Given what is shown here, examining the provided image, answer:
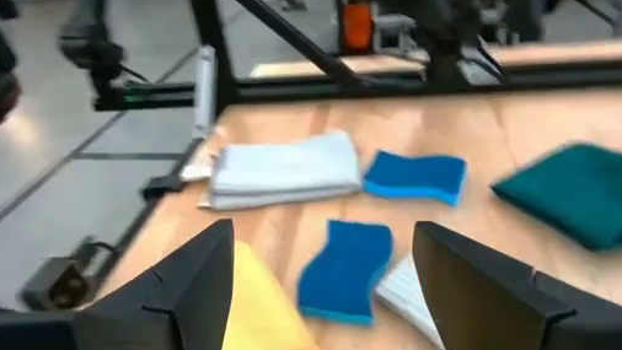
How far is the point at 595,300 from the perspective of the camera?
67 millimetres

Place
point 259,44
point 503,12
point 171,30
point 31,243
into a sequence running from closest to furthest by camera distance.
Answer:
1. point 503,12
2. point 31,243
3. point 259,44
4. point 171,30

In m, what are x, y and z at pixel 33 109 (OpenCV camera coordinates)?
(-2.204, -0.518, 3.023)

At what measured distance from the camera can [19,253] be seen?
5.464 ft

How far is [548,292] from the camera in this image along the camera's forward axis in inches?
2.69

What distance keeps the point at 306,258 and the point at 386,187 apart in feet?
0.414

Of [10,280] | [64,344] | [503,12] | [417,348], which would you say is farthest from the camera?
[10,280]

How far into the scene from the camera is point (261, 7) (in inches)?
23.04

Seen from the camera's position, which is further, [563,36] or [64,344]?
[563,36]

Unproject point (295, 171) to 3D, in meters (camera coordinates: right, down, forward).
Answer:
(-0.019, -0.005, 0.473)

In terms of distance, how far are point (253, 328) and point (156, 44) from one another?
4.122 m

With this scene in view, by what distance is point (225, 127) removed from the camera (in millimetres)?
630

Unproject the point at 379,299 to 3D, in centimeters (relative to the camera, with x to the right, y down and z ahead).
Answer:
(5.7, 10.4, 33.8)

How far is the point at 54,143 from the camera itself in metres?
2.491

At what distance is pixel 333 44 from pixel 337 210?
2.506 metres

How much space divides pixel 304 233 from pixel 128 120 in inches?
101.31

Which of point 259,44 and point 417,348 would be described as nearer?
point 417,348

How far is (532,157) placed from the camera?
473 mm

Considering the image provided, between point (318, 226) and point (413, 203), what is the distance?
10.5cm

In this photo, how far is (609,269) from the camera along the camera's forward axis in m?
0.338

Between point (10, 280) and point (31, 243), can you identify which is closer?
point (10, 280)

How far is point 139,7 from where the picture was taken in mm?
5096

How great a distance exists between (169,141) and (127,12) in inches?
147.26
